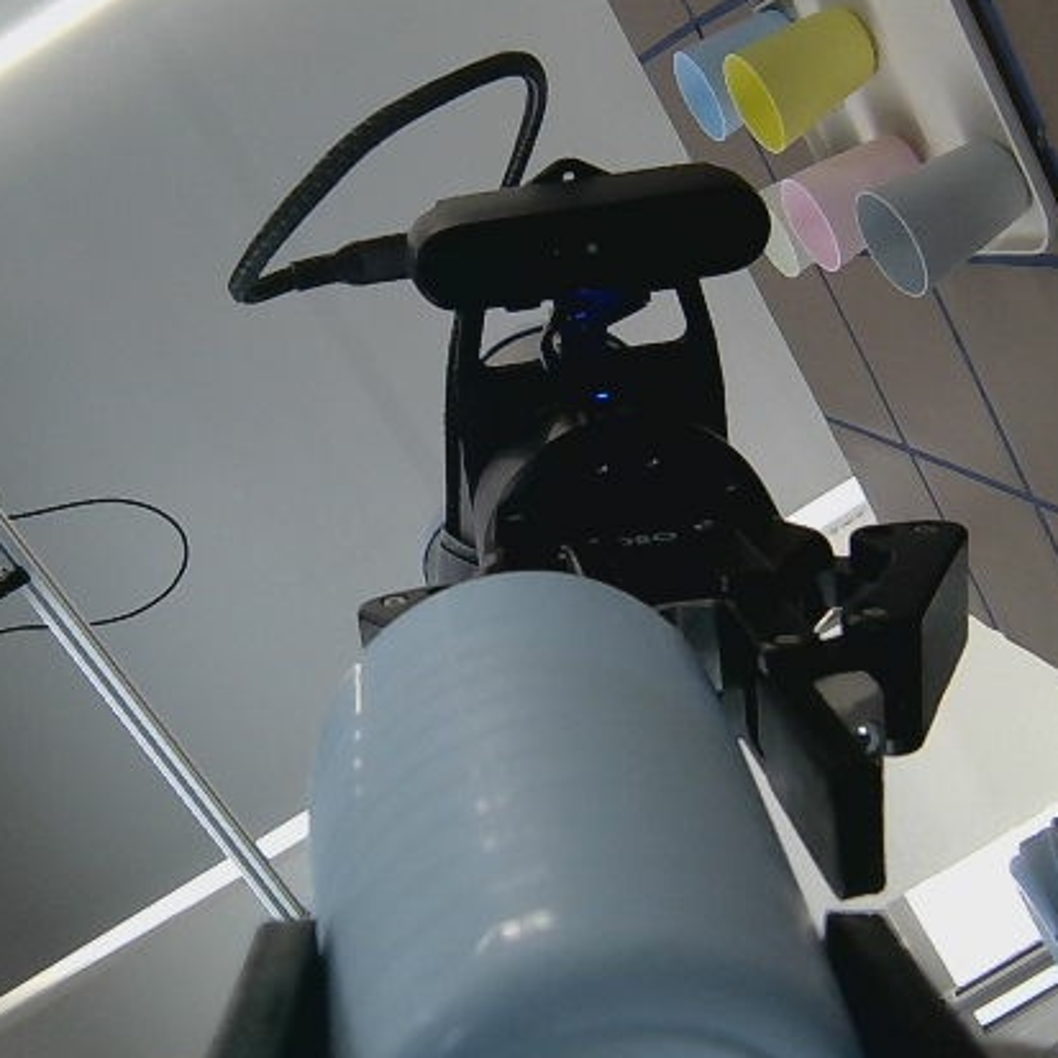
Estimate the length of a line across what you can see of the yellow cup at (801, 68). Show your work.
Actual size ≈ 6.3 cm
Endpoints: (782, 31), (825, 113)
Apparent size = √((825 - 782)² + (113 - 31)²) = 93 px
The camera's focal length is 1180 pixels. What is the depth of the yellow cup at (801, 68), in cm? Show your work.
Depth = focal length × actual size / apparent size = 1180 × 6.3 / 93 = 79.9 cm
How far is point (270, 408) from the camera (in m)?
2.29
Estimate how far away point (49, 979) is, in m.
2.53
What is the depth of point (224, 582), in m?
2.39
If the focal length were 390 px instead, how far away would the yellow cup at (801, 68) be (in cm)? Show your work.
Depth = focal length × actual size / apparent size = 390 × 6.3 / 93 = 26.4 cm
